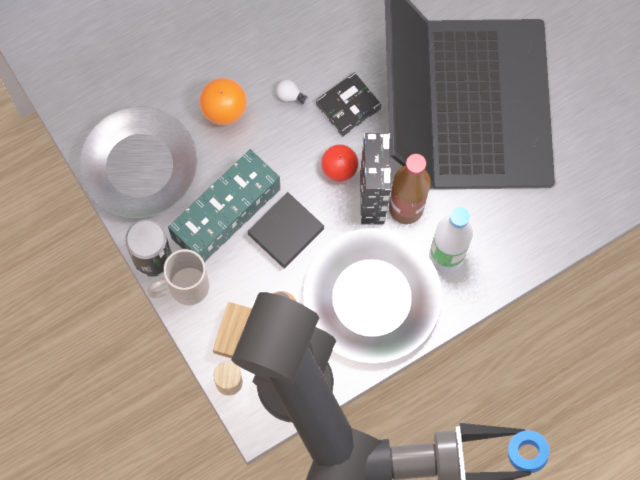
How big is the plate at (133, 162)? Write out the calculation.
True size ≈ 19.8 cm
Endpoints: (79, 162), (196, 162)
Size in the image = 196 - 79 = 117 px
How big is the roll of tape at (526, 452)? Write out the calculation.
True size ≈ 5.9 cm
Endpoints: (508, 452), (548, 452)
Size in the image = 548 - 508 = 40 px
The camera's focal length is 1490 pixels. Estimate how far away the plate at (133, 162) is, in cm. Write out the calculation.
Distance from the camera = focal length × true size / size in the image = 1490 × 19.8 / 117 = 252.2 cm
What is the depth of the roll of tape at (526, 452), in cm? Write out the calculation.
Distance from the camera = focal length × true size / size in the image = 1490 × 5.9 / 40 = 219.8 cm
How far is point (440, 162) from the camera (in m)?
2.534
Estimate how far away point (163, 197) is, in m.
2.514
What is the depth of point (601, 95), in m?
2.585
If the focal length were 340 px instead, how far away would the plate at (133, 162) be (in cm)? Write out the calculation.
Distance from the camera = focal length × true size / size in the image = 340 × 19.8 / 117 = 57.5 cm
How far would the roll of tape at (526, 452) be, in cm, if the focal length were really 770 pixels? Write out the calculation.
Distance from the camera = focal length × true size / size in the image = 770 × 5.9 / 40 = 113.6 cm
